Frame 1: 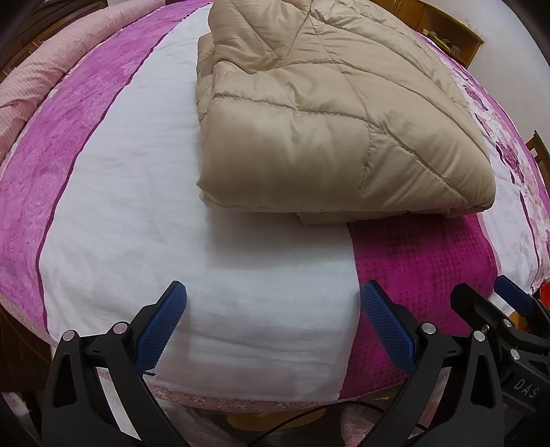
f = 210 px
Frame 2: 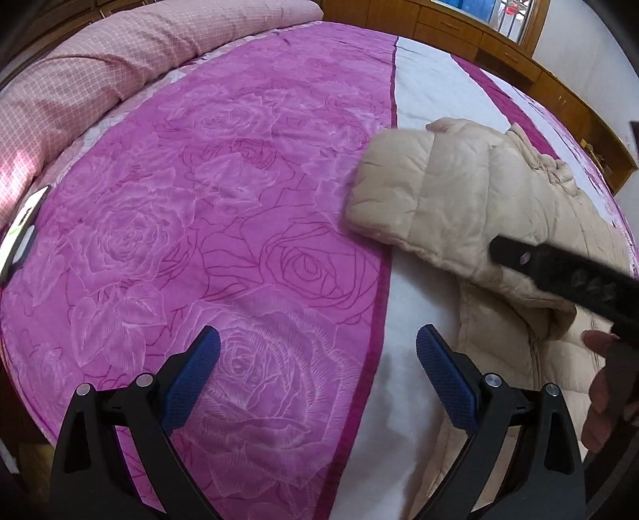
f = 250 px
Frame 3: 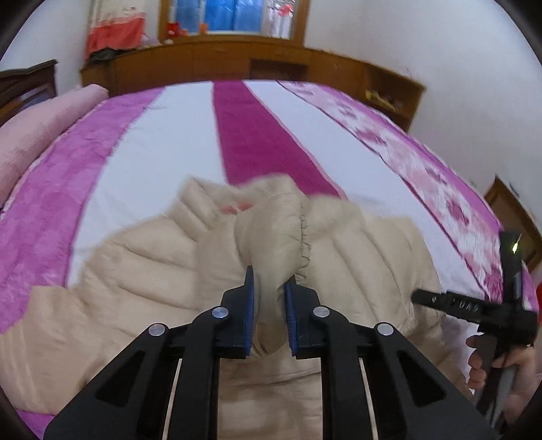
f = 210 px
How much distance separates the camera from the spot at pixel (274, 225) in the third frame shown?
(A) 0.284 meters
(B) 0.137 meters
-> (B)
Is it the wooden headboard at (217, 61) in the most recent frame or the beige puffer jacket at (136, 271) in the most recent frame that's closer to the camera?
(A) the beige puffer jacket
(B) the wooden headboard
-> (A)
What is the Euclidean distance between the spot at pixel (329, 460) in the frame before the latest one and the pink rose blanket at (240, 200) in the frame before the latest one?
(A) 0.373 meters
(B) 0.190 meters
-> (B)
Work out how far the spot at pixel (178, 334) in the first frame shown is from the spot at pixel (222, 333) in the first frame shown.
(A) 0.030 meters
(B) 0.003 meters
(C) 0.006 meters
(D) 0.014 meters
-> (A)
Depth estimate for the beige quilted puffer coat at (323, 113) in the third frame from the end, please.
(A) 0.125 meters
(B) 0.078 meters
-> (B)
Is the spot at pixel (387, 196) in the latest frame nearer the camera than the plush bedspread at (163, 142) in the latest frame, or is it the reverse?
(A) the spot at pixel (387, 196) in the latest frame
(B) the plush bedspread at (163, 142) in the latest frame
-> (A)
